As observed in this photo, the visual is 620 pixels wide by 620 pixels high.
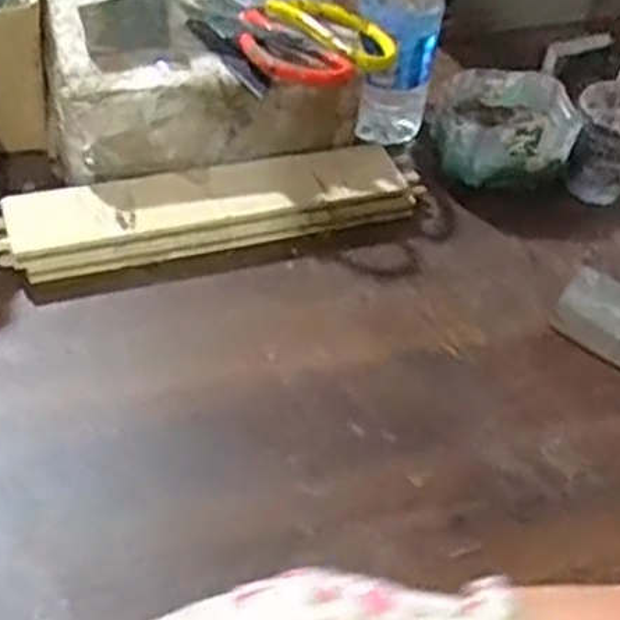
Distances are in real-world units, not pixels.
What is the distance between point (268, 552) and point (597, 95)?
0.44 metres

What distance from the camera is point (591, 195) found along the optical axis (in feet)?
2.52

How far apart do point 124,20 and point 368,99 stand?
0.662 feet

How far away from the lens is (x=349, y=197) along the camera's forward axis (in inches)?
27.40

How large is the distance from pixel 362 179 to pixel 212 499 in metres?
0.27

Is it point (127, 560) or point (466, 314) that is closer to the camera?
point (127, 560)

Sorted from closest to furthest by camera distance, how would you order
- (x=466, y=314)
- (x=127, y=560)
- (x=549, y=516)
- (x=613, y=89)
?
(x=127, y=560), (x=549, y=516), (x=466, y=314), (x=613, y=89)

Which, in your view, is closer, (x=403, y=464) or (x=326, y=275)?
(x=403, y=464)

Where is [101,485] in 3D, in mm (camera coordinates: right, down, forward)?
(-120, 101, 556)

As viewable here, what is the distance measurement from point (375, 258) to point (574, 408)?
0.585 feet

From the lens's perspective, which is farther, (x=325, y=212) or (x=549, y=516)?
(x=325, y=212)

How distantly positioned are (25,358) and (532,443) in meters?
0.32

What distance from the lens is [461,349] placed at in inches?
25.70

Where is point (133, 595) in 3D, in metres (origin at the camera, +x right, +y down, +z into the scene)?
(-0.092, 0.149, 0.505)

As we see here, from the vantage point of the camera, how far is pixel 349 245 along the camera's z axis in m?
0.71

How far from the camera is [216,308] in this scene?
0.65 meters

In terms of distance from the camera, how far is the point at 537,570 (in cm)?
54.6

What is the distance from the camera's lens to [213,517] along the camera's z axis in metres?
0.55

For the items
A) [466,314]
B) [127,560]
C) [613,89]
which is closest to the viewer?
[127,560]

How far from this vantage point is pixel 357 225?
707 mm

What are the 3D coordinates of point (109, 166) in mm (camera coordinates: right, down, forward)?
(-143, -102, 687)

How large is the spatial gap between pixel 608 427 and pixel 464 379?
0.308ft

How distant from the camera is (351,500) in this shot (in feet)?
1.83
